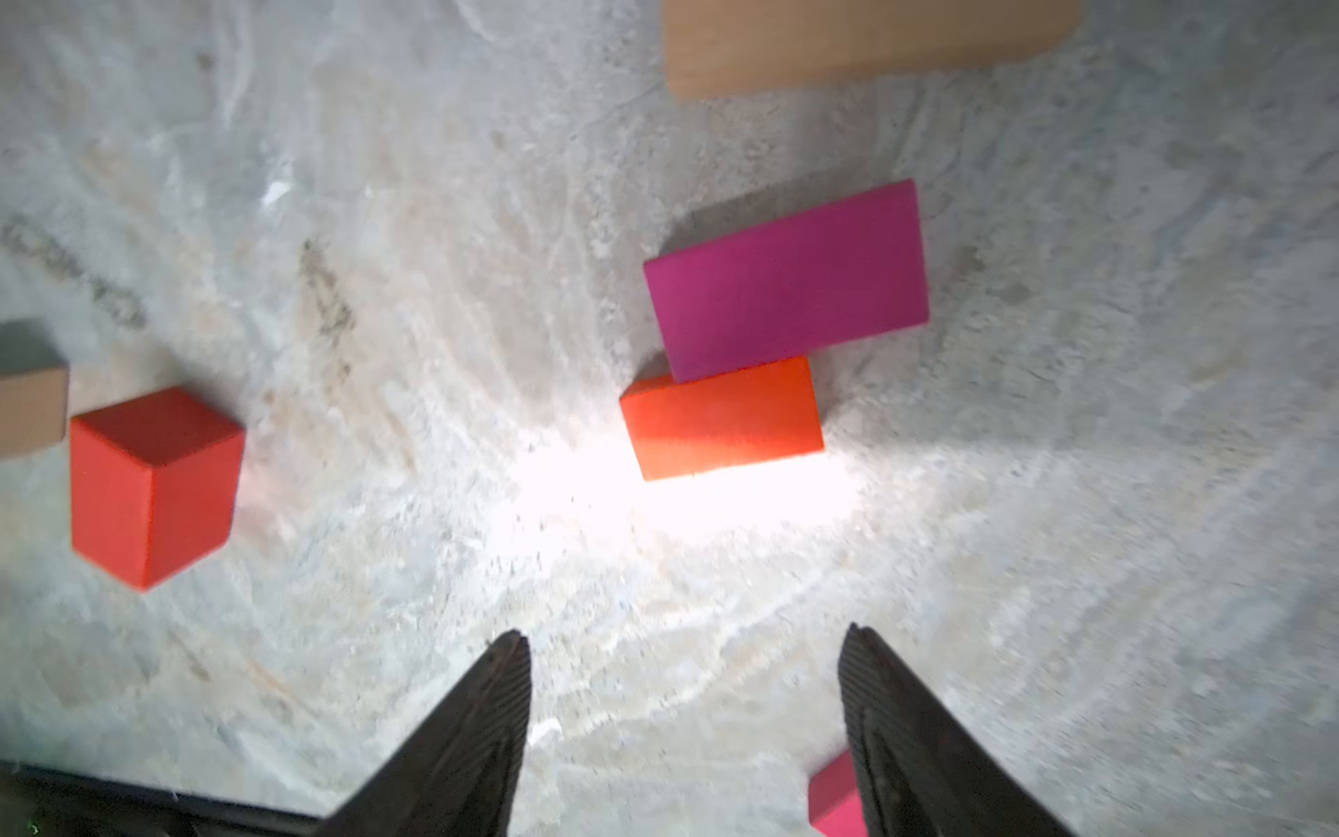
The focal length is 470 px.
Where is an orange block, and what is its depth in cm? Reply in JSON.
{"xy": [721, 417], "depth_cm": 12.2}
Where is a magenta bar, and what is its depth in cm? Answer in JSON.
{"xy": [790, 279], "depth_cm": 10.8}
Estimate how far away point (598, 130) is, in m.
0.121
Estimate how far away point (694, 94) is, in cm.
11.0
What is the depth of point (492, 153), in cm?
12.7
